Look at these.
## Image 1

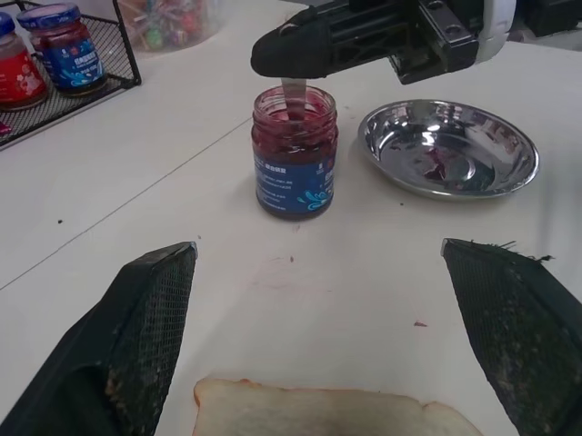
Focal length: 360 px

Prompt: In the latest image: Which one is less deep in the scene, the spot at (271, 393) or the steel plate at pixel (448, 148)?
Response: the spot at (271, 393)

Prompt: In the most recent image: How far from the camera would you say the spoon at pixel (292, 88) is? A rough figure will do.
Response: approx. 21 cm

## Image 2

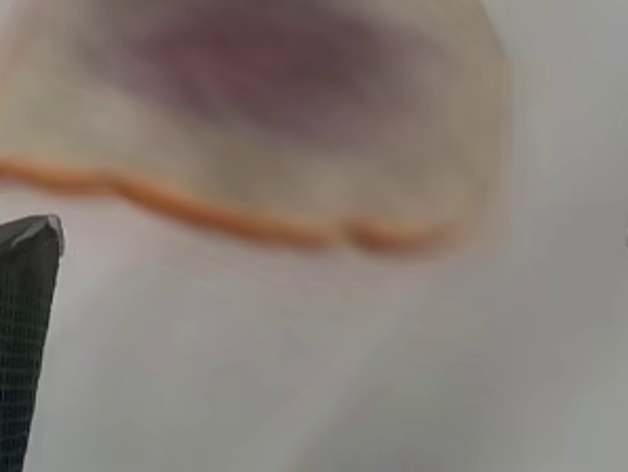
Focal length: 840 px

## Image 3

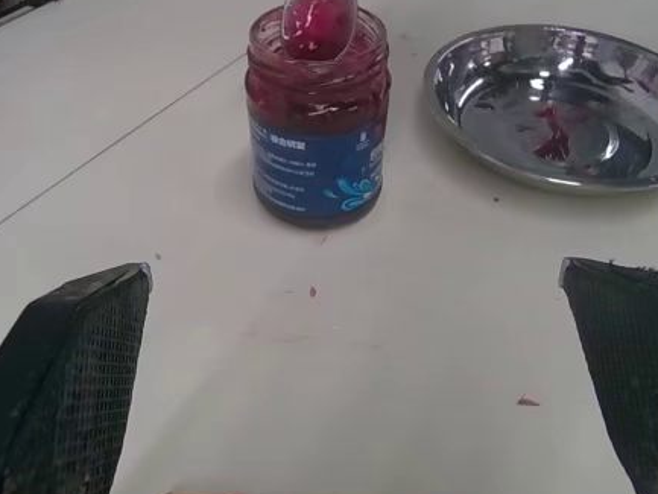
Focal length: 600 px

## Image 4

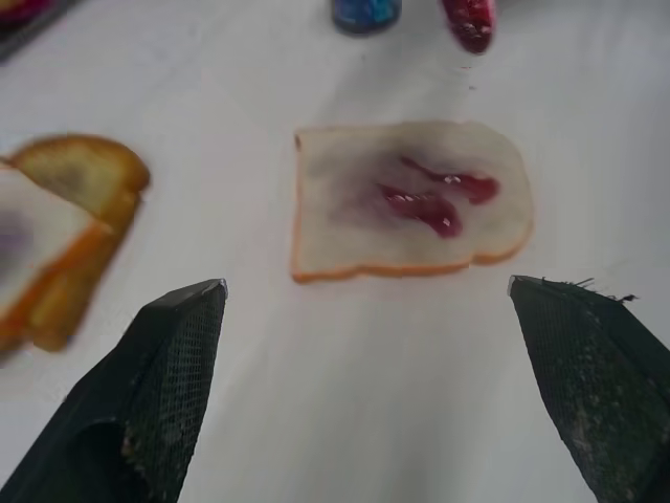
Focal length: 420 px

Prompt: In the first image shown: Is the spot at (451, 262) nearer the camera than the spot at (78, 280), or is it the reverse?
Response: the spot at (451, 262)

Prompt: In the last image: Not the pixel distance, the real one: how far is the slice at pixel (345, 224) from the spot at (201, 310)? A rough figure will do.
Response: approx. 15 cm

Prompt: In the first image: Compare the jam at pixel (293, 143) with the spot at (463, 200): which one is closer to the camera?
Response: the jam at pixel (293, 143)

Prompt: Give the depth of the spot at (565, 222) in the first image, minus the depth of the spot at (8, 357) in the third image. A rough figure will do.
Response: 19 cm

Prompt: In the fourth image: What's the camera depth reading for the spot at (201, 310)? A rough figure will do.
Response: approx. 9 cm

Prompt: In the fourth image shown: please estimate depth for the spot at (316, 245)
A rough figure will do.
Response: approx. 22 cm

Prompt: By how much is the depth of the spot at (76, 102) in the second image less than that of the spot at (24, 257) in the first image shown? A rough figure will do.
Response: 4 cm

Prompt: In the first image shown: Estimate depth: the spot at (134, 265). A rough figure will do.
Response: approx. 8 cm

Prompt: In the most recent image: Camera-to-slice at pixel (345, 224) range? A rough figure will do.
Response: approx. 22 cm

